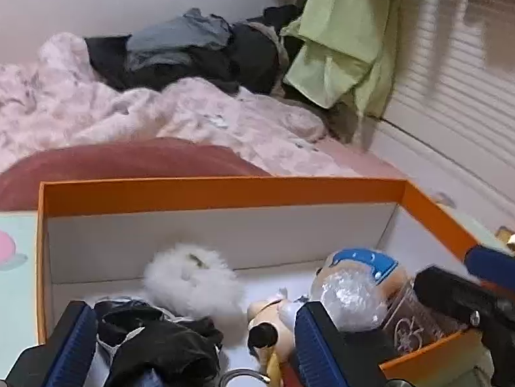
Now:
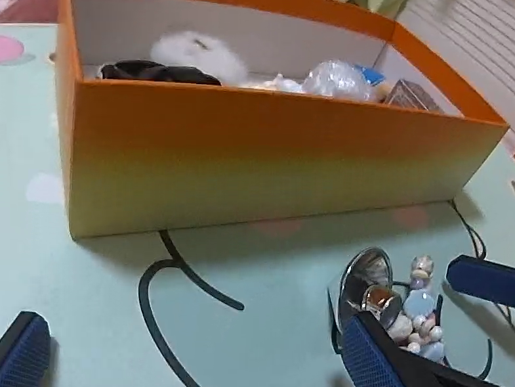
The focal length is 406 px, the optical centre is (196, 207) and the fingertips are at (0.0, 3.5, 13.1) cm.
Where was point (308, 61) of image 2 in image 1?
[311, 243]
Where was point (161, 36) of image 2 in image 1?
[155, 255]
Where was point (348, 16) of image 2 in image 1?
[351, 190]
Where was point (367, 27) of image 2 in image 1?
[373, 195]
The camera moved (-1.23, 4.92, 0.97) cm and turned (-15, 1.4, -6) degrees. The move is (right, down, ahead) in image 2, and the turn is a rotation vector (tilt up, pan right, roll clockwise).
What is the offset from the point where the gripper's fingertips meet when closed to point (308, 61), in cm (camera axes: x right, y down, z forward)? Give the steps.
Same point in image 1: (311, 243)
Lens distortion: too large to triangulate
Estimated depth ≈ 27.1 cm
Right of the camera ≈ 8.0 cm
Down from the camera ≈ -10.5 cm
Offset = (right, down, depth) − fingertips = (8.0, -10.5, 27.1) − (0.0, 3.5, 13.1) = (8.0, -14.0, 14.0) cm
If I closed now, would that point be between the fingertips? no
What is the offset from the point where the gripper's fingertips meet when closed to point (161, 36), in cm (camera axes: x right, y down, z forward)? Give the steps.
Same point in image 1: (155, 255)
Lens distortion: too large to triangulate
Estimated depth ≈ 22.8 cm
Right of the camera ≈ -2.1 cm
Down from the camera ≈ -10.3 cm
Offset = (right, down, depth) − fingertips = (-2.1, -10.3, 22.8) − (0.0, 3.5, 13.1) = (-2.1, -13.8, 9.7) cm
If I closed now, would that point be between the fingertips? no
